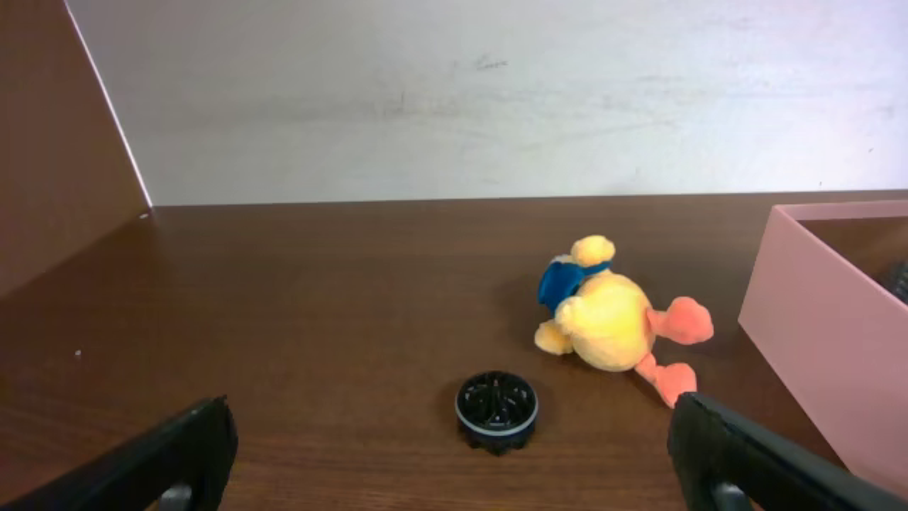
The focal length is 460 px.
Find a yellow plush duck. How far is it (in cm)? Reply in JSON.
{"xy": [606, 325], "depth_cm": 30.4}
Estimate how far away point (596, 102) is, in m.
0.550
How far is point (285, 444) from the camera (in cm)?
29.8
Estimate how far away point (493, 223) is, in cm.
56.1
